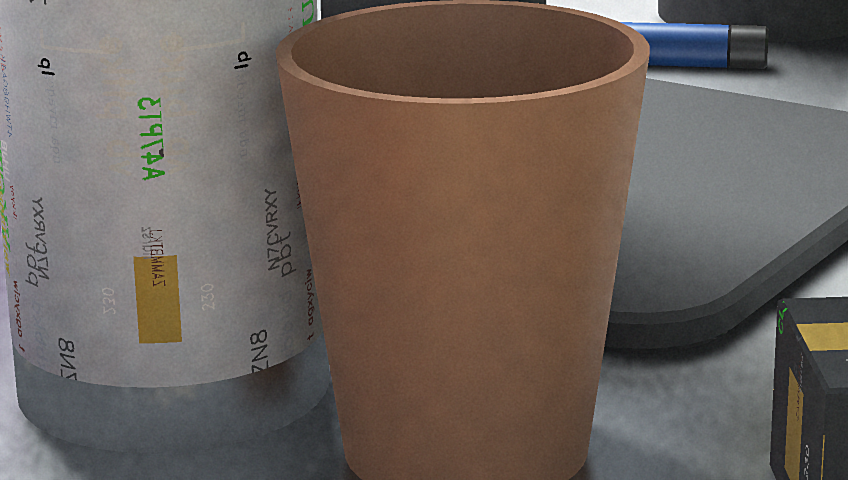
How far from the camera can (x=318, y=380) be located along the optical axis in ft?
1.516

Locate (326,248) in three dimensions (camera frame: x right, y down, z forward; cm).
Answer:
(-1.9, 0.2, 40.8)

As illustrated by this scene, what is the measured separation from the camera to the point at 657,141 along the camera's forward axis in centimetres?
59.5

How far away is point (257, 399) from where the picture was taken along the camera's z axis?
445 mm

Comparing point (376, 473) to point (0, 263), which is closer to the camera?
point (376, 473)

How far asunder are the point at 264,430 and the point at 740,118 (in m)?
0.220

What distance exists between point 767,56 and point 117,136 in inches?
12.66

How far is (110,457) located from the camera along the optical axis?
44.0 cm

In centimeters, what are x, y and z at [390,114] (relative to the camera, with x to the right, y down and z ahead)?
(-0.6, -2.2, 38.1)

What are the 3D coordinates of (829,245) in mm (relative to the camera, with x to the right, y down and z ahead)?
(101, 1, 534)

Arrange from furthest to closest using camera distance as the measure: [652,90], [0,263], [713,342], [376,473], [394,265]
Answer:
[652,90], [0,263], [713,342], [376,473], [394,265]

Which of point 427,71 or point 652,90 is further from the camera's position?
point 652,90

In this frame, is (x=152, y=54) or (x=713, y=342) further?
(x=713, y=342)

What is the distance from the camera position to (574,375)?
0.415 metres

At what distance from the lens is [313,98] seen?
0.391 m

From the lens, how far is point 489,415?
0.409 meters

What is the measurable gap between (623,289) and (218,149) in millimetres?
117

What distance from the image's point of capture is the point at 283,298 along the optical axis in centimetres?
44.3

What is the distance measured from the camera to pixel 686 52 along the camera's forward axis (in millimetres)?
690

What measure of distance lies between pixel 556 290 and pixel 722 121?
22.2cm

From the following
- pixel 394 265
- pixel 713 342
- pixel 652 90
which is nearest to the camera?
pixel 394 265

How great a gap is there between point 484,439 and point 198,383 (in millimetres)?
64

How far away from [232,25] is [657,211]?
164 millimetres
